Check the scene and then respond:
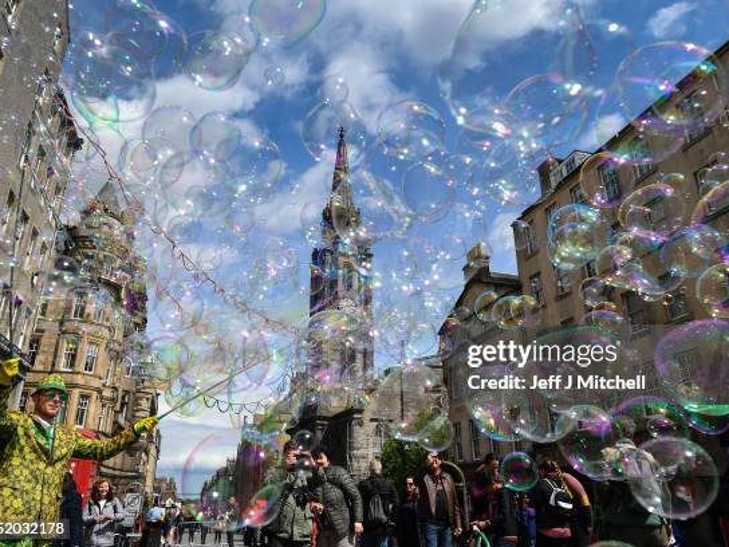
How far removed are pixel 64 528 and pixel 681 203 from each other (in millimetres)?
18949

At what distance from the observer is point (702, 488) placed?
5.91 m

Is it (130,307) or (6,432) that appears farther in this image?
(130,307)

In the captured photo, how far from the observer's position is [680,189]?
61.4ft

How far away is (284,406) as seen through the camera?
16.2 meters

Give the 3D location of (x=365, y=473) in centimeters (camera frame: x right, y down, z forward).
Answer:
(11, 2269, 5683)

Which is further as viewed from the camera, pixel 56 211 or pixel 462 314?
pixel 462 314

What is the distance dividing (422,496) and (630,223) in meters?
9.37

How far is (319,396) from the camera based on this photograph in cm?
1992

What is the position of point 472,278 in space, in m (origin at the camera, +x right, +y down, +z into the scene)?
(6.95, 0.30, 32.07)

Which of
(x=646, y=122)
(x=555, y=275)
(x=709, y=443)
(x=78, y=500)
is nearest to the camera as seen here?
(x=78, y=500)

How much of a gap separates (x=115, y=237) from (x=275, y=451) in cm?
794

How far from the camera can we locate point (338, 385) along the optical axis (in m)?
15.2

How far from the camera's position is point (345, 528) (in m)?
5.92

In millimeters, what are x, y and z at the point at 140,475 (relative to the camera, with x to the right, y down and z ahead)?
(-20818, 18735, 47182)

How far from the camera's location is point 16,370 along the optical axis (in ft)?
10.3

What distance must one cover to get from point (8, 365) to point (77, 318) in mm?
38548

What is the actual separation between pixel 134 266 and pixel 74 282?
3.14 m

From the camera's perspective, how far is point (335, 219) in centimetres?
996

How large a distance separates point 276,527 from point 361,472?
176 ft

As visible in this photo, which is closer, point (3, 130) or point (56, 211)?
point (3, 130)

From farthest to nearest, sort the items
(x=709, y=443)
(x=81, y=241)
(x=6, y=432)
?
(x=81, y=241) → (x=709, y=443) → (x=6, y=432)

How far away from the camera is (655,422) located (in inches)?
420
